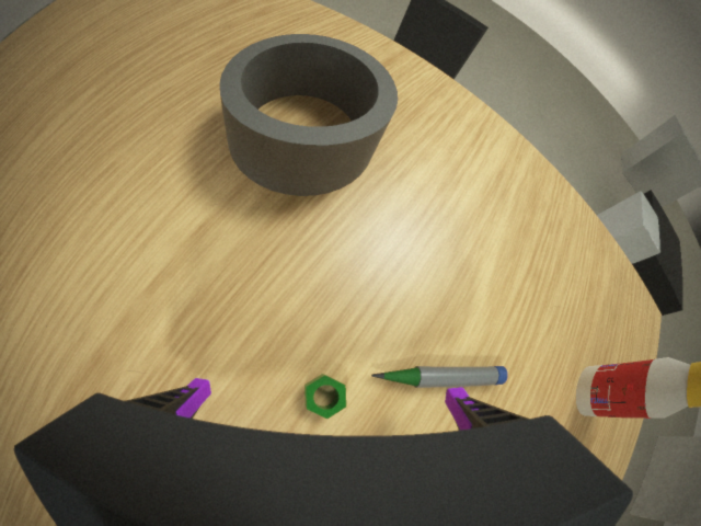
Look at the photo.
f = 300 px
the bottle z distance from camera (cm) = 12.4
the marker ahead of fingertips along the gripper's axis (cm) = 2.9
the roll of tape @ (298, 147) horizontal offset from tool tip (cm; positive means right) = -1.3
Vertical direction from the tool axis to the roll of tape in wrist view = up
